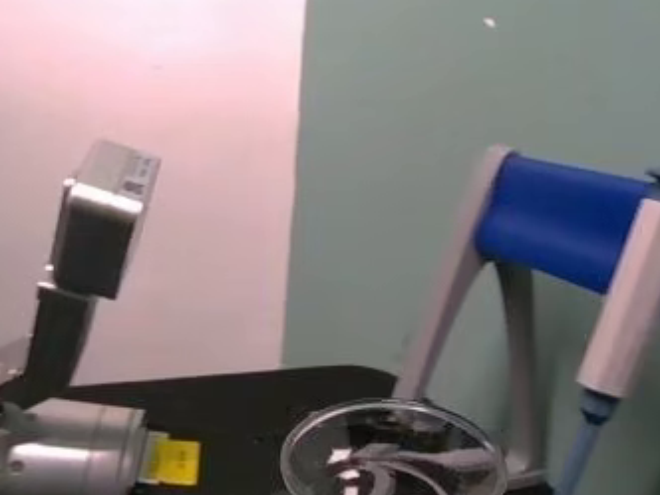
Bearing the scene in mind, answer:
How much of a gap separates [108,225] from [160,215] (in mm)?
816

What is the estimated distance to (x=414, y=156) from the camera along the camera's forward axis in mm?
822

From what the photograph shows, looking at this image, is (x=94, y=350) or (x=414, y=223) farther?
(x=94, y=350)

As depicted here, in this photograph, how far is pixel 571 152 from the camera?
0.615m

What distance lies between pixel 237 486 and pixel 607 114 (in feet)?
1.311

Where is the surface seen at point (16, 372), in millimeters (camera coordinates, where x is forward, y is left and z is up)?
(300, 120, -48)

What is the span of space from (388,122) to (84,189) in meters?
0.649

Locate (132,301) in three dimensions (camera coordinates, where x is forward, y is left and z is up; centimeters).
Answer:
(106.9, 26.9, -7.3)

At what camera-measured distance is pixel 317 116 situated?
103.7 centimetres

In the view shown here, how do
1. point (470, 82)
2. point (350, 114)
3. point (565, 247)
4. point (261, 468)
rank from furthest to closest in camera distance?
1. point (350, 114)
2. point (470, 82)
3. point (565, 247)
4. point (261, 468)

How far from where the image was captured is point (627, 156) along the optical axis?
0.565 meters

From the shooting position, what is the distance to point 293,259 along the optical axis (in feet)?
3.663

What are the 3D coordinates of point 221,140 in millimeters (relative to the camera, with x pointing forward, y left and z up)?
(1054, 144, 143)

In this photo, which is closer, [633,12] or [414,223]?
[633,12]

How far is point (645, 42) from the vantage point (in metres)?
0.549

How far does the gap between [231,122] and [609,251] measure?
2.285ft

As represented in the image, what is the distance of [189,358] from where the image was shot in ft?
3.667

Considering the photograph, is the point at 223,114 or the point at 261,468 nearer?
the point at 261,468

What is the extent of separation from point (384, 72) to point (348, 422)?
2.464 feet

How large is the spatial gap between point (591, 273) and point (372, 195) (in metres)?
0.472

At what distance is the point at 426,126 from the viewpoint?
802 mm

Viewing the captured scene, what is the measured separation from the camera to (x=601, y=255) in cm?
44.5

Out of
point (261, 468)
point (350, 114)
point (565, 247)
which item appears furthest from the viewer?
point (350, 114)
